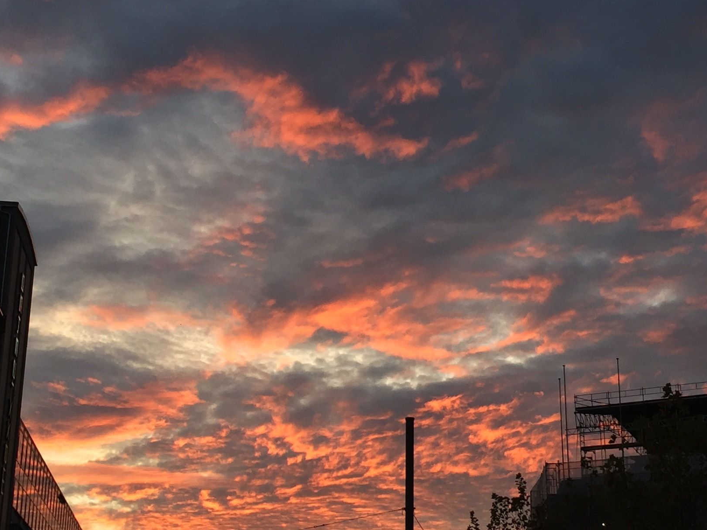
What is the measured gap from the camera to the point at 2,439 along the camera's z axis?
79191 millimetres

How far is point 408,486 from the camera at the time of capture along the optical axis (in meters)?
37.3

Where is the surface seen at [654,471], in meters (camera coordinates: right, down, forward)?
(11.05, 7.57, 38.18)

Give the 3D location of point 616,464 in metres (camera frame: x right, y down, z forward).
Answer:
(10.05, 7.62, 39.80)

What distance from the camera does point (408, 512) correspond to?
119 ft

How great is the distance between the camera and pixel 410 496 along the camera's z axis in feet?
121

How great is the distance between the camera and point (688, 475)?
3787 centimetres

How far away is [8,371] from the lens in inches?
3143

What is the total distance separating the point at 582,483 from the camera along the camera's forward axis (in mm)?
76837

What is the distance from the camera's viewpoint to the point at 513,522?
5775 centimetres

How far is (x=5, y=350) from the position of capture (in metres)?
78.9
